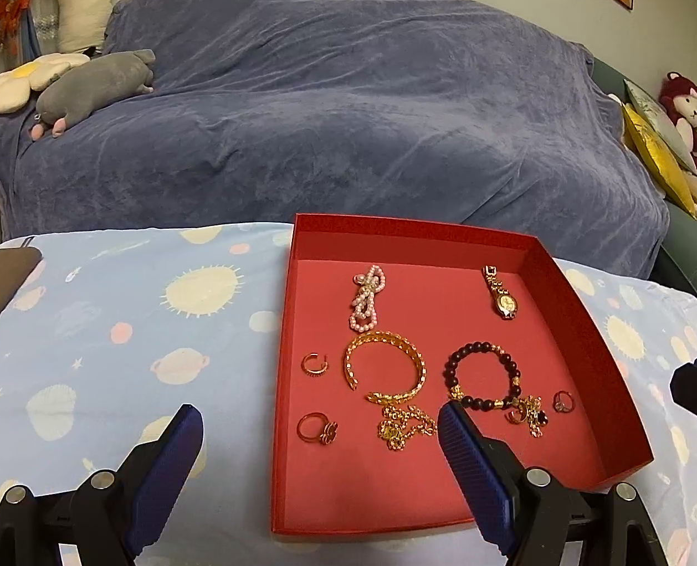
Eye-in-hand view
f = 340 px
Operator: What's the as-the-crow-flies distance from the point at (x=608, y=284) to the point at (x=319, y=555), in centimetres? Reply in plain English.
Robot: About 46.2cm apart.
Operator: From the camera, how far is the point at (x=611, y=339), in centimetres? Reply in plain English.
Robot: Approximately 29.2cm.
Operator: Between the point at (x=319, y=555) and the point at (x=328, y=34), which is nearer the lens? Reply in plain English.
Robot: It's the point at (x=319, y=555).
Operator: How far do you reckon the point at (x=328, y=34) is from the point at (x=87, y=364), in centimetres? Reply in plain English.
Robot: I get 111.0cm.
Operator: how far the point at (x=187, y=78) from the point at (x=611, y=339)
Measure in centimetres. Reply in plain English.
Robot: Around 127.1cm.
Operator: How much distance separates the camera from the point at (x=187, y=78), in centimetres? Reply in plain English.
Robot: 91.5cm from the camera.
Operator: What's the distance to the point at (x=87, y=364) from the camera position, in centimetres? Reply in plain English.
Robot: Close to 19.8cm.
